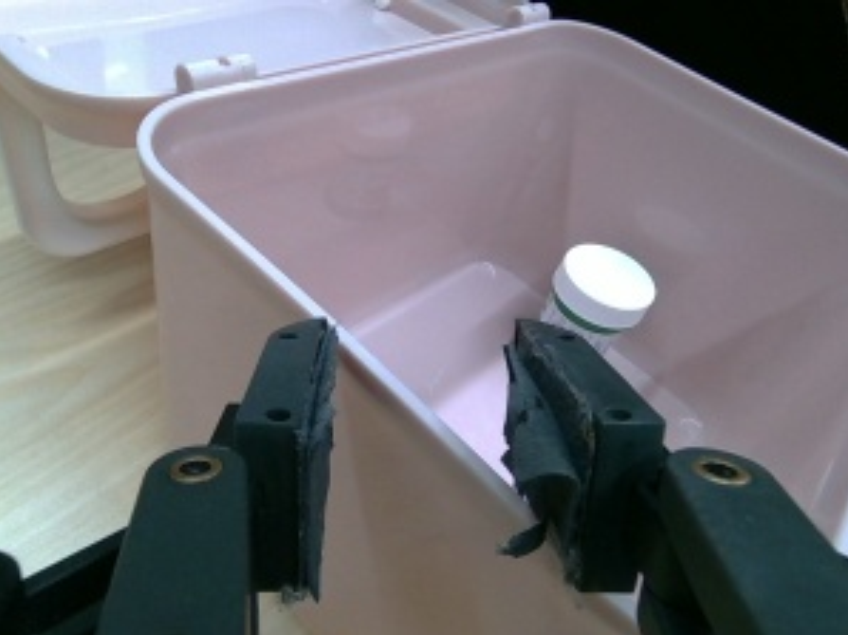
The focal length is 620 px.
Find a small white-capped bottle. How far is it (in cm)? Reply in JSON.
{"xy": [601, 294], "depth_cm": 25.0}
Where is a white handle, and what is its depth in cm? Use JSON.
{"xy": [69, 229], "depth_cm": 25.2}
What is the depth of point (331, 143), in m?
0.199
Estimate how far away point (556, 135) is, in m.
0.281
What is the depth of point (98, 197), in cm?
30.7
